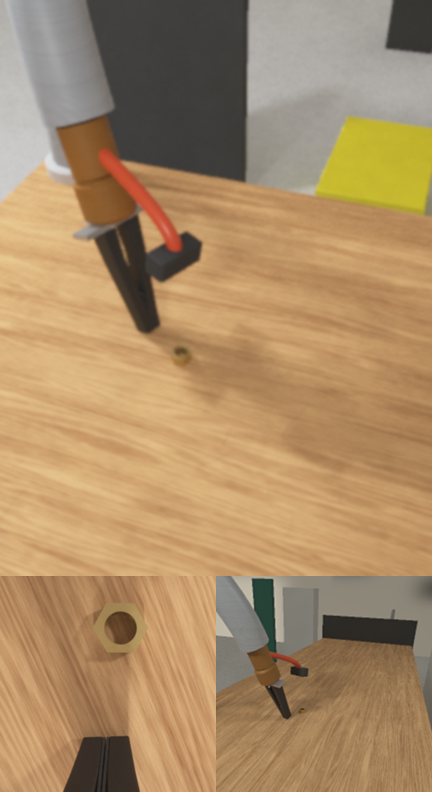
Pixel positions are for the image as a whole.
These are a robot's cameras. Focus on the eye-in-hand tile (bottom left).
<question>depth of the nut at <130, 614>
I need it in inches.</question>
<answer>The nut at <130, 614> sits about 4 in away.</answer>
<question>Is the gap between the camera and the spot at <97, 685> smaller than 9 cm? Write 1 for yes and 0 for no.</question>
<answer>0</answer>
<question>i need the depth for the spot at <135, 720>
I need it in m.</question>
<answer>It's roughly 0.12 m from the lens.</answer>
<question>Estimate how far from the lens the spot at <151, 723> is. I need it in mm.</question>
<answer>119 mm from the camera.</answer>
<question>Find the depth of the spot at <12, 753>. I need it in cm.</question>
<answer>It's 12 cm away.</answer>
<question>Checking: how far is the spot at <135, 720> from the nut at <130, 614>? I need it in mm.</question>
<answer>Somewhere around 47 mm.</answer>
